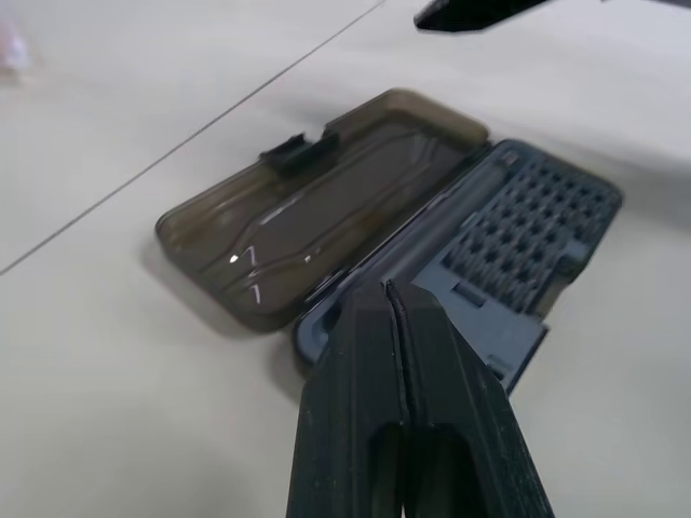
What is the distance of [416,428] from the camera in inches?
2.23

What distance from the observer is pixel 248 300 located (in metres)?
0.18

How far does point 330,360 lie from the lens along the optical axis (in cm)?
6.8

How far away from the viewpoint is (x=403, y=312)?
0.242ft

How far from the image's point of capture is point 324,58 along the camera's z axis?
0.34 metres

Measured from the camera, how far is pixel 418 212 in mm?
211

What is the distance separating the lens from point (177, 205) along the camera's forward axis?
0.22m

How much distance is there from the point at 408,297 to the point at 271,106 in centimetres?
24.3

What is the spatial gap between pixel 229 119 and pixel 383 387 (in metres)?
0.25

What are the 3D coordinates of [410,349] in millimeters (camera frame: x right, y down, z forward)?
(10, 14, 66)

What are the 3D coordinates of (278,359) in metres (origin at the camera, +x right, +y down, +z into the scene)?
(-0.026, 0.039, 0.168)

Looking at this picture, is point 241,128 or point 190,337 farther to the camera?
point 241,128

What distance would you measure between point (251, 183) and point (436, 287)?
0.11 metres

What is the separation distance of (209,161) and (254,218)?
0.06 meters

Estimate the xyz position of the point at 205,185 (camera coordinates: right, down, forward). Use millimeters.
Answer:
(-75, -41, 229)

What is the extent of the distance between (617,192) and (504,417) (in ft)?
0.74

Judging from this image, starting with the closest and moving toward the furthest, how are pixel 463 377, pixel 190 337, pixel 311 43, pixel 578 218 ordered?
pixel 463 377, pixel 190 337, pixel 578 218, pixel 311 43

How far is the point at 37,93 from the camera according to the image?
27.5 centimetres

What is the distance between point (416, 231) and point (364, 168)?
62 millimetres

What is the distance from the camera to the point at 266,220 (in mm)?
207

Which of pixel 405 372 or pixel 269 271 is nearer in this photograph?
pixel 405 372

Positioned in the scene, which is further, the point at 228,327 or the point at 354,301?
the point at 228,327

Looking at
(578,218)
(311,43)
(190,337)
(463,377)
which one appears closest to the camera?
(463,377)
